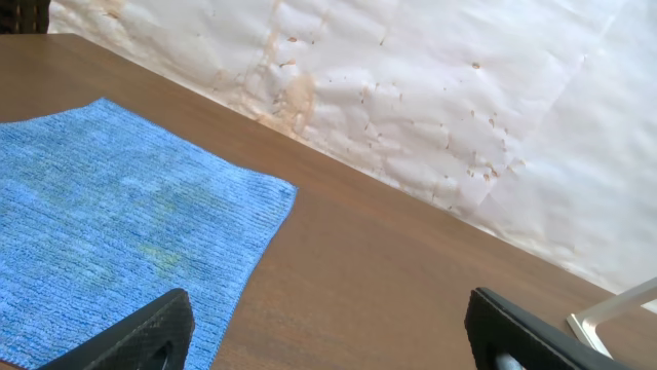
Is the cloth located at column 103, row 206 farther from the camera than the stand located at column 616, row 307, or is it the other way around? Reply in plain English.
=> the stand
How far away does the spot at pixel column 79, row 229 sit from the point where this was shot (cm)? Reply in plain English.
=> Around 28 centimetres.
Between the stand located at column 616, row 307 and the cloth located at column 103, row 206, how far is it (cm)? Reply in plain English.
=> I'd say 63 centimetres.
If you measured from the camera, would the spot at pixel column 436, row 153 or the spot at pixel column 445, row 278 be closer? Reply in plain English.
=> The nearer one is the spot at pixel column 445, row 278.
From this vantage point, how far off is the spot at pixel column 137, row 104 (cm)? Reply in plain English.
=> Depth: 49 centimetres.
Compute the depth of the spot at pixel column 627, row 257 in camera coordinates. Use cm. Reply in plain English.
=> Roughly 63 centimetres from the viewpoint.
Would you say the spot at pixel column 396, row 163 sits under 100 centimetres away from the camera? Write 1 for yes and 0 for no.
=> 1
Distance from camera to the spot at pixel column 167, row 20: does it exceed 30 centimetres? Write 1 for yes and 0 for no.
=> 1
